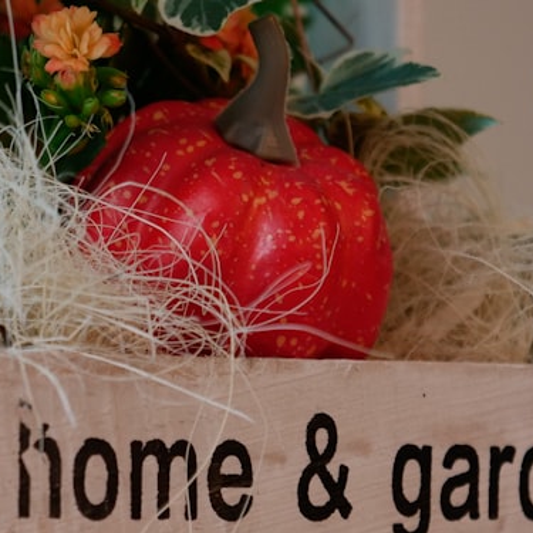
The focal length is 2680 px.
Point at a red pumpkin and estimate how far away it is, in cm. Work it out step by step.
Position in the image: (248, 226)
Edges: (105, 144), (384, 306)
Apparent size = √((384 − 105)² + (306 − 144)²) = 323 px
Physical size ≈ 6.5 cm
Depth = focal length × physical size / apparent size = 2680 × 6.5 / 323 = 53.9 cm
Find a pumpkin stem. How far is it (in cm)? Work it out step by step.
Position in the image: (263, 100)
Edges: (257, 157), (270, 17)
Apparent size = √((270 − 257)² + (157 − 17)²) = 141 px
Physical size ≈ 2.9 cm
Depth = focal length × physical size / apparent size = 2680 × 2.9 / 141 = 55.1 cm
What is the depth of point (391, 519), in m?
0.538
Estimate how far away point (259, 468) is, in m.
0.519
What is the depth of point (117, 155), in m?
0.555
